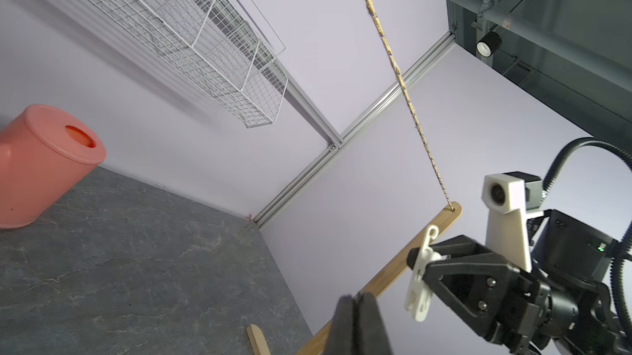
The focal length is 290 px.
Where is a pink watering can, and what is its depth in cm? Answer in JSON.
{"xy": [12, 173], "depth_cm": 34.0}
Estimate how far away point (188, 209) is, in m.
0.714
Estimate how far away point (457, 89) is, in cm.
100.0
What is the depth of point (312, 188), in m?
1.019
